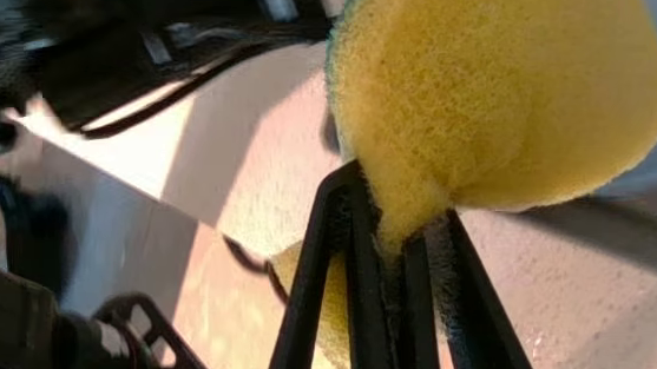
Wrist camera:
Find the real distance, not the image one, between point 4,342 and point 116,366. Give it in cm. 14.2 cm
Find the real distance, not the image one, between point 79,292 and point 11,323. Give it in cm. 204.2 cm
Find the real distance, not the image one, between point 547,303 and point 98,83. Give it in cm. 28.7 cm
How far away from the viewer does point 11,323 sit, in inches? 22.5 in
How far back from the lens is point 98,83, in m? 0.348 m
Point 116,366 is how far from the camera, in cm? 68.5 cm
